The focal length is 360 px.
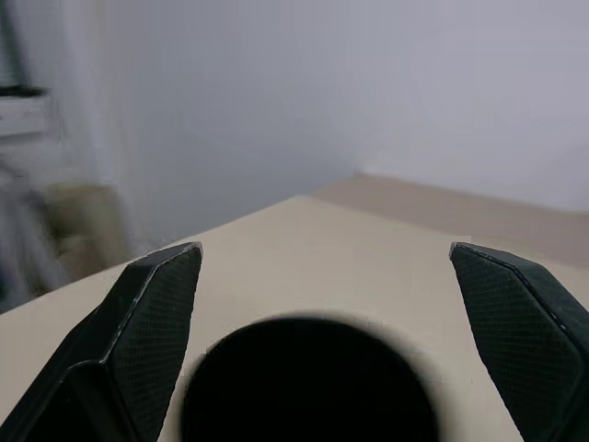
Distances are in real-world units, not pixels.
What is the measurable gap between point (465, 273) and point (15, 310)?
370 millimetres

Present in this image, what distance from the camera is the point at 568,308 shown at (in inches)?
2.51

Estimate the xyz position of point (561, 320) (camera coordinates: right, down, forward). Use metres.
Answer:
(0.046, 0.017, 0.062)

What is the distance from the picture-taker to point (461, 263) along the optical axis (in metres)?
0.097

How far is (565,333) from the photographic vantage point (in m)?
0.060

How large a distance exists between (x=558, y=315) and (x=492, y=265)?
20mm

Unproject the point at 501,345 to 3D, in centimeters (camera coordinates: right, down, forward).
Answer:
(4.4, 2.7, 7.7)

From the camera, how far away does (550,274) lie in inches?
2.84

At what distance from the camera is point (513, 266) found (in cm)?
7.5

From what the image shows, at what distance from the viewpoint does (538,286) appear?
6.9 cm

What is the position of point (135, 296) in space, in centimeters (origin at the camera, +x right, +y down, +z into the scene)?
(-2.9, 1.4, 6.7)

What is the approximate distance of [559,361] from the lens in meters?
0.061

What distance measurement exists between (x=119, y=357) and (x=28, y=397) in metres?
0.013

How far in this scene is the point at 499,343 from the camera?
7.8cm

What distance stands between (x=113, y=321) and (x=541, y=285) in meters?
0.079

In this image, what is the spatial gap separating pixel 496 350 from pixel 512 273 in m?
0.018

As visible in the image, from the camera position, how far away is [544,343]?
0.064 metres
